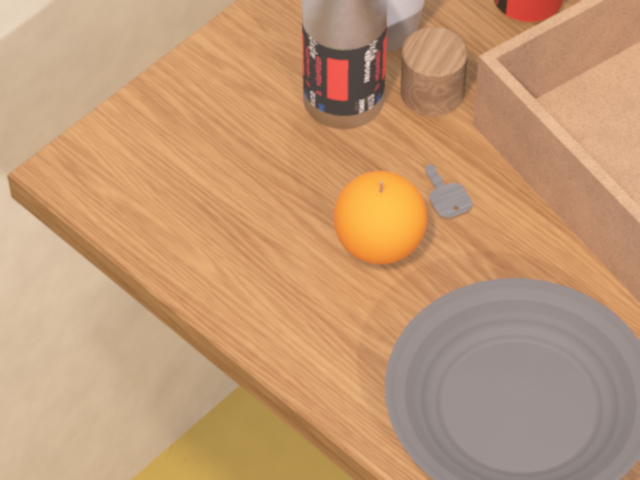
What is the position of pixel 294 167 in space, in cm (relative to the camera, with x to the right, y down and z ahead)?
(-1.8, -5.1, 151.5)

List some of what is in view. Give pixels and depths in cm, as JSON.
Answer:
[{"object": "cylinder", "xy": [433, 71], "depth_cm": 150.6}, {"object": "key", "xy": [447, 197], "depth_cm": 149.4}]

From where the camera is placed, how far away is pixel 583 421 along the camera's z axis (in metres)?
1.39

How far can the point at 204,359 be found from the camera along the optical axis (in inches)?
90.87

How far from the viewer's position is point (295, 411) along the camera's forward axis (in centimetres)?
139.8

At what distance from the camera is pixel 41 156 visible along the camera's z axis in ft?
4.99

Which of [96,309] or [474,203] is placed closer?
[474,203]

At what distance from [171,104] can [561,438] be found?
38.6 cm

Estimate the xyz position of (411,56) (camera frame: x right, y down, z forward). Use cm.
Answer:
(6.5, -13.0, 151.4)

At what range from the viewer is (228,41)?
62.38 inches

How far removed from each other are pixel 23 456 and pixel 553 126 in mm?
870

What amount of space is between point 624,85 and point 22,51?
1.612 feet

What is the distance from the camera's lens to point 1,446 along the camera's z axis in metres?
2.08

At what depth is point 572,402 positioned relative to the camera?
139.5cm

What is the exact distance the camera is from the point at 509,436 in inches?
54.32

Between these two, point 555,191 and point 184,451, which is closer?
point 555,191

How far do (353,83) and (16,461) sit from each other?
77.6cm

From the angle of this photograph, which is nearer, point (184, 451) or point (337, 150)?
point (337, 150)
